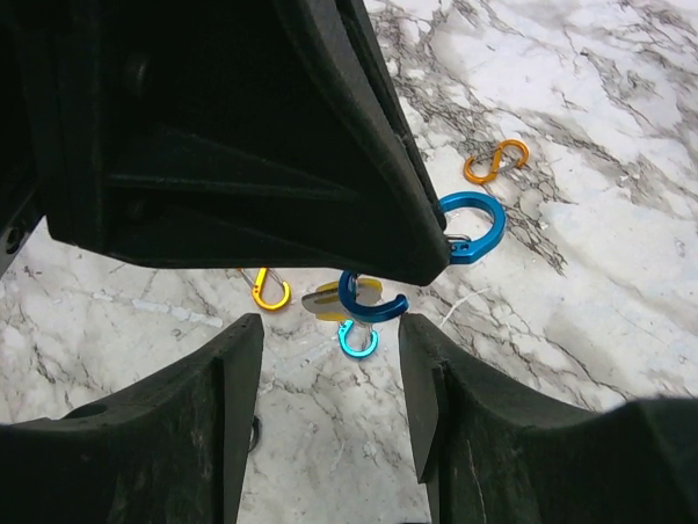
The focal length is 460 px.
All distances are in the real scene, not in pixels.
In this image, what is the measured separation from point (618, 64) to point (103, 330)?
1.443 ft

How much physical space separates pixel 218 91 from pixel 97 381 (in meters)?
0.252

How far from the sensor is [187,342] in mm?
278

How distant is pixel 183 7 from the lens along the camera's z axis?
0.066m

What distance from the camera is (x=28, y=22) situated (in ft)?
0.161

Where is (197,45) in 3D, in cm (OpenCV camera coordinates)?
(-2.3, -3.3, 7.0)

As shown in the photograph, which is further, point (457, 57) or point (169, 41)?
point (457, 57)

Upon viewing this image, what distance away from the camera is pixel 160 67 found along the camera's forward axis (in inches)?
2.90

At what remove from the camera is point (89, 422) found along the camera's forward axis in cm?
6.5

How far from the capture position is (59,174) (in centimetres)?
7.3

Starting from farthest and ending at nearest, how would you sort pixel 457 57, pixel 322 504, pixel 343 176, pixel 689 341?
pixel 457 57 → pixel 689 341 → pixel 322 504 → pixel 343 176

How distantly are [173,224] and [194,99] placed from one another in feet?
0.095

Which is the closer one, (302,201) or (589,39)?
(302,201)

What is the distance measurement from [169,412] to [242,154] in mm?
47

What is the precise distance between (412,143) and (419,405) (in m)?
0.062

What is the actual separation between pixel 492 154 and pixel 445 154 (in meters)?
0.034

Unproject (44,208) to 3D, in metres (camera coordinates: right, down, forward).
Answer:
(-0.054, -0.010, 0.080)

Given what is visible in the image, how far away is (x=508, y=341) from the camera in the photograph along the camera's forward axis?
27.1 cm

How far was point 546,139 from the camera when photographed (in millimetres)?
341

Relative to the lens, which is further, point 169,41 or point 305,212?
point 305,212

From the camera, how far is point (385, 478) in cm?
24.0

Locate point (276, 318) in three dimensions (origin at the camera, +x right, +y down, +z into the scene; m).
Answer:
(-0.045, 0.035, 0.283)

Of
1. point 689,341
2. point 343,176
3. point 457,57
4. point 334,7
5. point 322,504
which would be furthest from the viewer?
point 457,57
